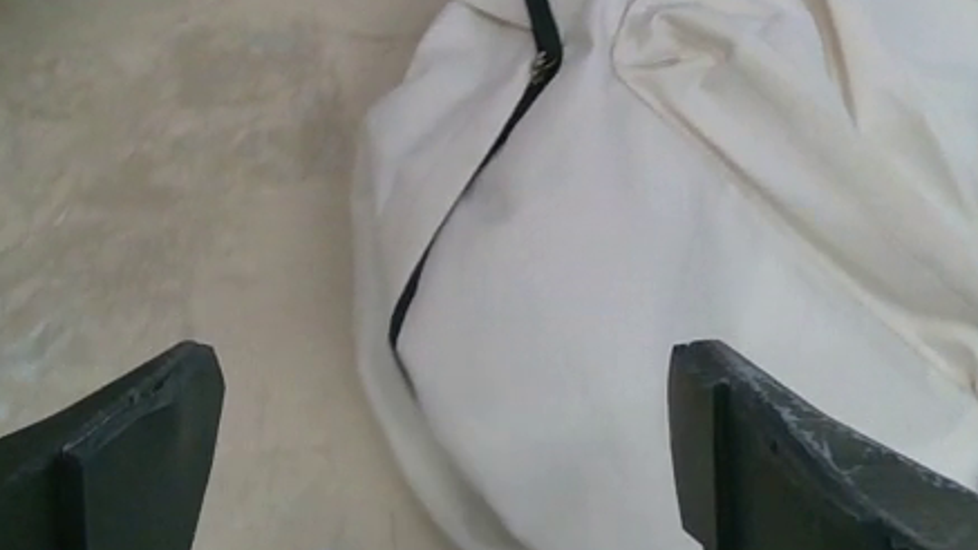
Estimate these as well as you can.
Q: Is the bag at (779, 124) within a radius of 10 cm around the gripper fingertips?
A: no
